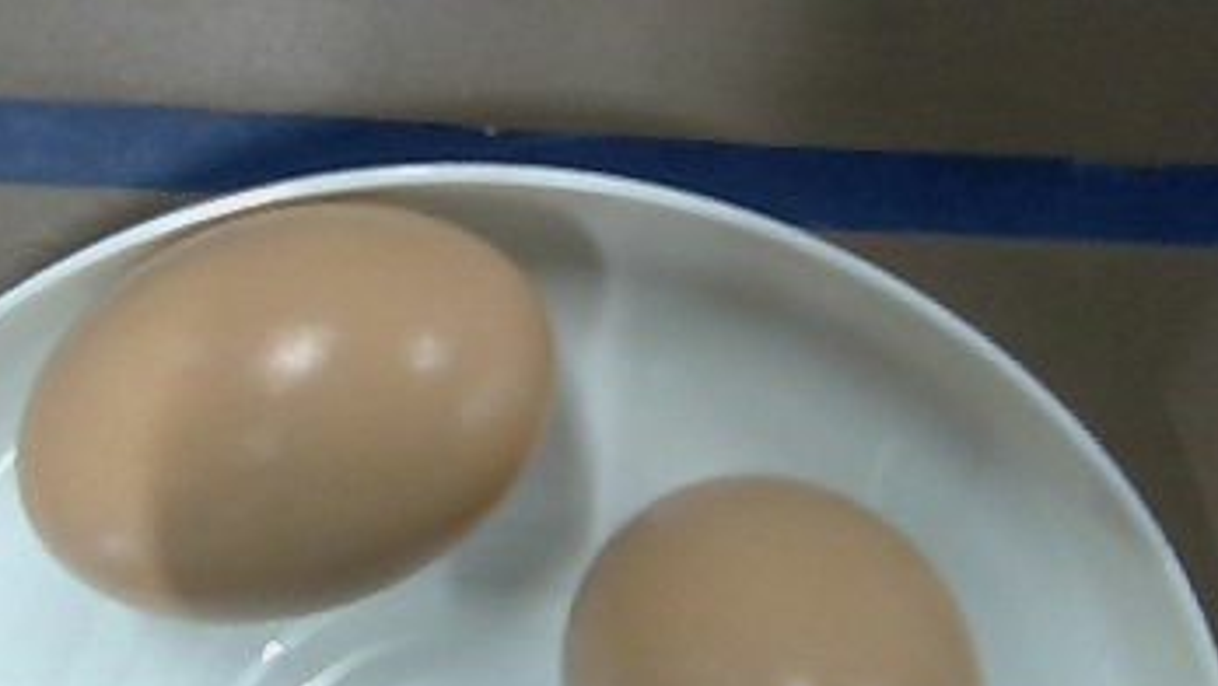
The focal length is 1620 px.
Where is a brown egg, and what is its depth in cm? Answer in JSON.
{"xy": [309, 397], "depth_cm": 15.7}
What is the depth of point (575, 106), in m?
0.185
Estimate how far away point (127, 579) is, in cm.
16.5
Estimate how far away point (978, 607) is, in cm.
19.3
